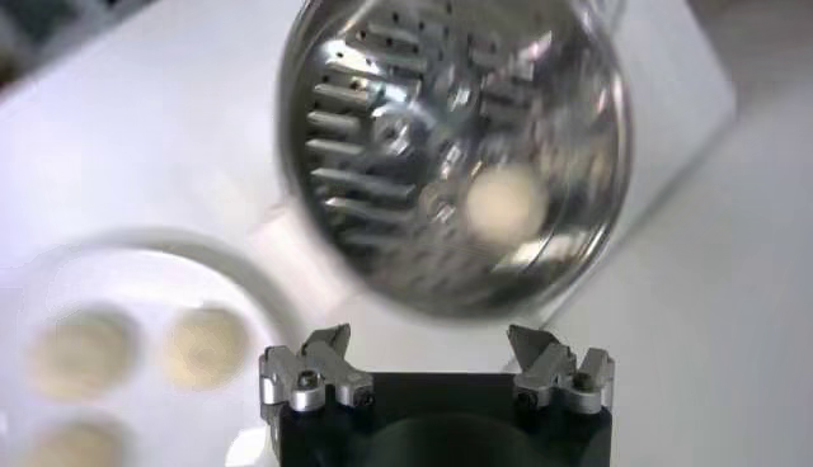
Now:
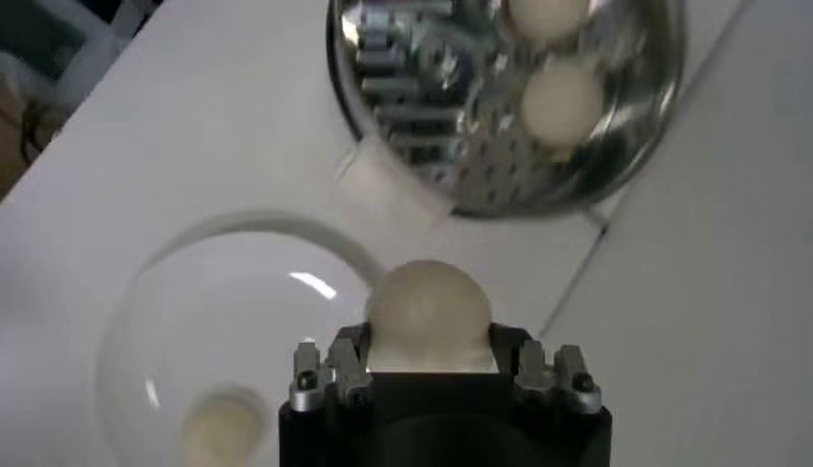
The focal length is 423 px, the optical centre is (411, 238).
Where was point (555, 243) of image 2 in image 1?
[488, 333]
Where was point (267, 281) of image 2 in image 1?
[174, 309]
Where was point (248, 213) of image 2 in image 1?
[173, 234]
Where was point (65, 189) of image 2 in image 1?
out of view
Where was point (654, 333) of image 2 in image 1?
hidden
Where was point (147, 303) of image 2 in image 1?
[30, 305]
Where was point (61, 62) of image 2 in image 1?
[49, 30]
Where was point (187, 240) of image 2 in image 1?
[98, 247]
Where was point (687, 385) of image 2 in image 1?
out of view
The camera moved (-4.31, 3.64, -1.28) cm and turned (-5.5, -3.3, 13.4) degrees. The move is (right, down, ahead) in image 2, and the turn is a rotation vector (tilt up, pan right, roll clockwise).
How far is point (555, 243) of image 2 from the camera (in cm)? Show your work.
Match in image 1: (488, 333)
Lens distortion: small
Without the rotation = (488, 333) rotated by (5.5, 3.3, -13.4) degrees = (527, 269)
Shift in x = 527 - 555 = -28 px
Pixels from centre = 527 - 411 = 116 px
Depth = (focal length * move right - pixels from centre * move ahead) / shift = (423 * (-4.31) - 116 * (-1.28)) / (-28) = (-1823.13 - (-148.48)) / (-28) = -1674.65 / (-28) = 59.8 cm
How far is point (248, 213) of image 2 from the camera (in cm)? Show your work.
Match in image 1: (173, 234)
Lens distortion: small
Without the rotation = (173, 234) rotated by (5.5, 3.3, -13.4) degrees = (205, 245)
Shift in x = 205 - 248 = -43 px
Pixels from centre = 205 - 411 = -206 px
Depth = (focal length * move right - pixels from centre * move ahead) / shift = (423 * (-4.31) - (-206) * (-1.28)) / (-43) = (-1823.13 - 263.68) / (-43) = -2086.81 / (-43) = 48.5 cm
